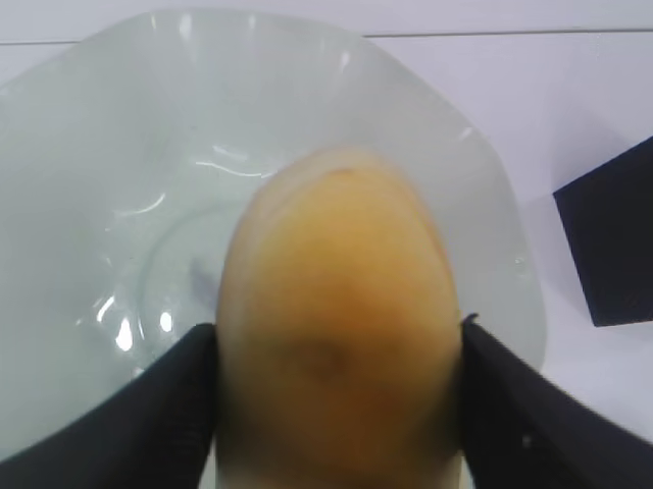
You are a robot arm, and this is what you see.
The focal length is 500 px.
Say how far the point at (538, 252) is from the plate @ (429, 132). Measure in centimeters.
9.1

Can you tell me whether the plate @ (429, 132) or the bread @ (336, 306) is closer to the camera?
bread

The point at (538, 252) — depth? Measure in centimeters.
25.1

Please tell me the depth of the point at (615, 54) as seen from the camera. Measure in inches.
11.5

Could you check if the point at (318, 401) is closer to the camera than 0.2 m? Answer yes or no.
Yes

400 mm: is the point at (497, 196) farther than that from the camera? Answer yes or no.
No

